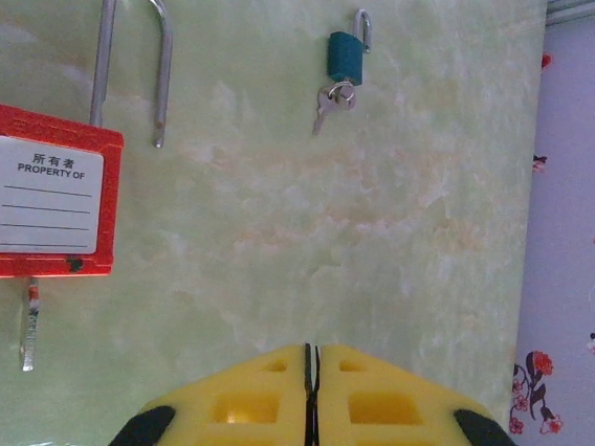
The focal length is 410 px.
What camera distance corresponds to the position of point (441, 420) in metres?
0.061

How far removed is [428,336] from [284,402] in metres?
0.304

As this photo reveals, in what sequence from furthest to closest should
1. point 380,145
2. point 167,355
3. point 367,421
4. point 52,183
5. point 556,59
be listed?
point 556,59 > point 380,145 > point 167,355 > point 52,183 > point 367,421

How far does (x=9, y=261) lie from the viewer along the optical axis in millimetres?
109

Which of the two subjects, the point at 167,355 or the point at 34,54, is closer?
the point at 34,54

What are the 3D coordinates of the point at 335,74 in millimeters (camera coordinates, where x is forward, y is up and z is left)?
(232, 85, -22)

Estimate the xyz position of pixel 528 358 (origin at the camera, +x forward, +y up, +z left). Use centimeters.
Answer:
(57.0, -19.0, -32.5)

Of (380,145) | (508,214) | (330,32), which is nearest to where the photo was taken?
(330,32)

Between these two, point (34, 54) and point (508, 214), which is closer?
point (34, 54)

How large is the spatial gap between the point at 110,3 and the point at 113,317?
11.2 centimetres

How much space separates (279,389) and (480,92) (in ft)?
1.386

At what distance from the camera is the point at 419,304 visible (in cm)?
32.7

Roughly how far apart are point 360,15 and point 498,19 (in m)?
0.285

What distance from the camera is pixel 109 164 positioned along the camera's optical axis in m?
0.127

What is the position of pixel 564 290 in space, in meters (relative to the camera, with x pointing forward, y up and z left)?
(0.560, -0.094, -0.370)

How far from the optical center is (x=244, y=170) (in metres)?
0.192

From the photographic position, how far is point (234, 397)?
0.072 metres

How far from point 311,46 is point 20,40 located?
5.52 inches

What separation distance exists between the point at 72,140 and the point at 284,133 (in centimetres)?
11.0

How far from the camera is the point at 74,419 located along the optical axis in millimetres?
143

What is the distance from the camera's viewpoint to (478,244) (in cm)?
42.0

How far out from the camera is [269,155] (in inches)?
8.01

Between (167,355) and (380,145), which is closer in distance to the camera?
(167,355)
